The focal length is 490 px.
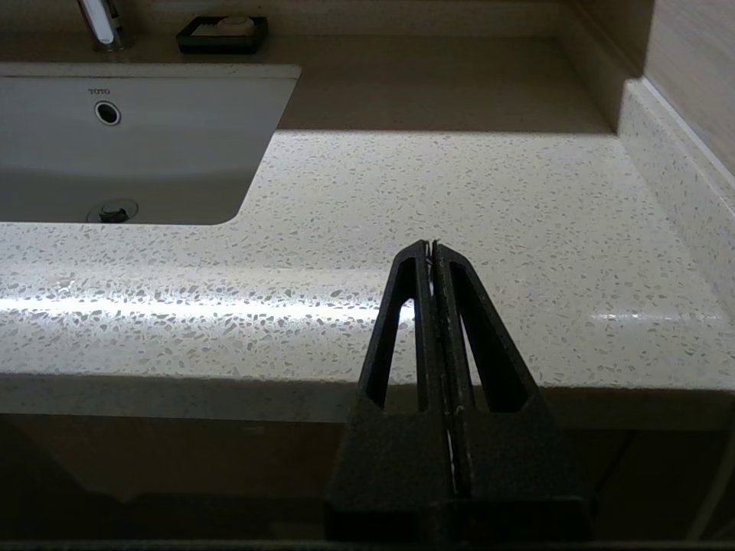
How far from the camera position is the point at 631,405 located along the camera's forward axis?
22.8 centimetres

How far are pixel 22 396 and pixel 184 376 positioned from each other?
0.090 meters

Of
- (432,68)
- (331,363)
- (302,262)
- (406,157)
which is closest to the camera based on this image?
(331,363)

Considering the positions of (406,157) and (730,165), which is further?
(406,157)

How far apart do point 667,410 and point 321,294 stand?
7.25 inches

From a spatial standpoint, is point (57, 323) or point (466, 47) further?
point (466, 47)

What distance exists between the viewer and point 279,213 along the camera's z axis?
1.090 feet

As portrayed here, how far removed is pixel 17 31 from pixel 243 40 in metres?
0.319

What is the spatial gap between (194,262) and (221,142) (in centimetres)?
33.1

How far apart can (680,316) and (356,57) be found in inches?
16.37

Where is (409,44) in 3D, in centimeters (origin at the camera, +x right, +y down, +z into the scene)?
(4.8, -25.9, 54.8)

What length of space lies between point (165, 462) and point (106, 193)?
16.56 inches

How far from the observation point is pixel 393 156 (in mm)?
379

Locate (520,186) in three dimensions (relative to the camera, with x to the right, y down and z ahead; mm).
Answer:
(107, -62, 339)

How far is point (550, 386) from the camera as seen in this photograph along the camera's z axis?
22.5 centimetres

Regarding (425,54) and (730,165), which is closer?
(730,165)

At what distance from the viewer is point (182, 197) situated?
57.3 centimetres

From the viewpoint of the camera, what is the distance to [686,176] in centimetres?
28.5

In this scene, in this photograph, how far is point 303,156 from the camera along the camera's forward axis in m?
0.388

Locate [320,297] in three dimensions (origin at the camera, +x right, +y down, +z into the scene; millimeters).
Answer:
(-26, 12, 273)

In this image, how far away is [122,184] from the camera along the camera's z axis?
1.973 ft

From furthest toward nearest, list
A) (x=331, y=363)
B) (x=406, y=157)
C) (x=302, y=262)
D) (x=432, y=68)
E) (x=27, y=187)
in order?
1. (x=27, y=187)
2. (x=432, y=68)
3. (x=406, y=157)
4. (x=302, y=262)
5. (x=331, y=363)

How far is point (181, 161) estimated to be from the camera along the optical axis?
60.7 centimetres
